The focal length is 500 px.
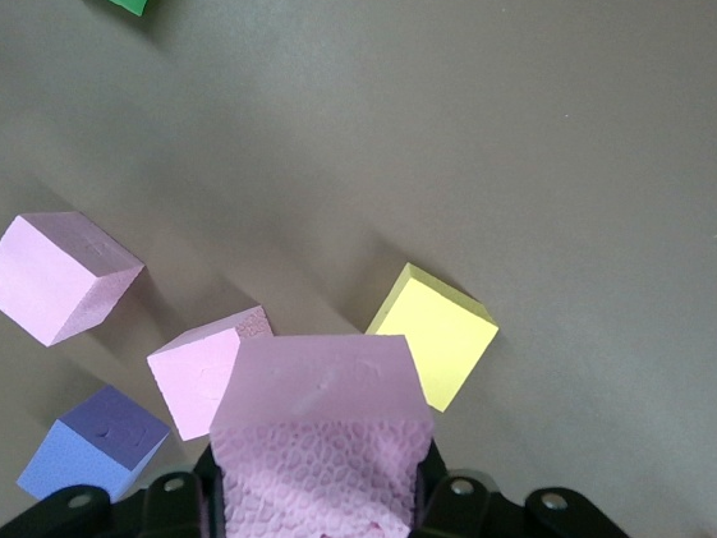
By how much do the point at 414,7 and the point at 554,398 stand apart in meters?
0.285

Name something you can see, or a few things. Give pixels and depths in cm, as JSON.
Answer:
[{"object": "pink block", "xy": [321, 446], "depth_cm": 12.4}, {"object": "lilac block", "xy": [53, 274], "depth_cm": 30.5}]

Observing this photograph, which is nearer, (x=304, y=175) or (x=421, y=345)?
(x=421, y=345)

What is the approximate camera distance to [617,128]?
0.324m

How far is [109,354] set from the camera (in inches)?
14.79

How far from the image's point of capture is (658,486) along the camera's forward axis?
35.8cm

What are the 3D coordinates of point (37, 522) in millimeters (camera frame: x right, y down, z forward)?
(-65, 51, 98)

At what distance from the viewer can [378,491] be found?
12.7 cm

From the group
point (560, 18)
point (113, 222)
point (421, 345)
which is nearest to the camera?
point (421, 345)

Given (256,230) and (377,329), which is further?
(256,230)

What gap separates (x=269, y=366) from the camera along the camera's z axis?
149mm

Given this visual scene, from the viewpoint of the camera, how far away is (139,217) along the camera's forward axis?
1.174 feet

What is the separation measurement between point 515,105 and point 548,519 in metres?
0.284

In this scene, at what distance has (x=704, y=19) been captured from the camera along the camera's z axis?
1.020 feet

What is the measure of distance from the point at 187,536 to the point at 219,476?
3.5 cm

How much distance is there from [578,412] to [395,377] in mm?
266

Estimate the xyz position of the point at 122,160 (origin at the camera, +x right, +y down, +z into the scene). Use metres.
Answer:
(-0.169, -0.078, 0.353)

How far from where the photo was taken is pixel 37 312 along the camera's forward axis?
0.309 metres
